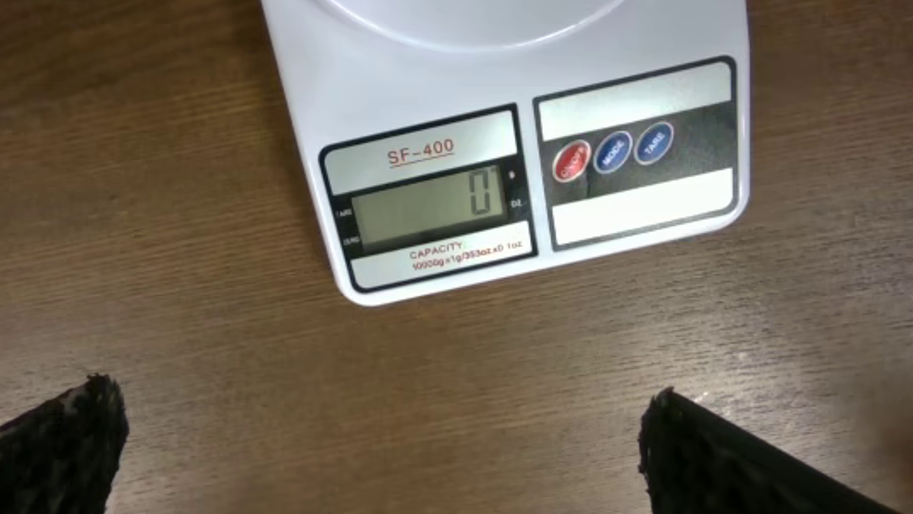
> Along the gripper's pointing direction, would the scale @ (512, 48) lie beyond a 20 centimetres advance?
no
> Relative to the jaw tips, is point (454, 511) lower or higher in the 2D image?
In the 2D image, point (454, 511) appears lower than the jaw tips.
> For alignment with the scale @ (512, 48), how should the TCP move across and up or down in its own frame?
The in-plane displacement from the gripper axis to the scale @ (512, 48) amounts to 1.5 inches to the right and 1.8 inches up.
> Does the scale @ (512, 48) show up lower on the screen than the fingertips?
No.
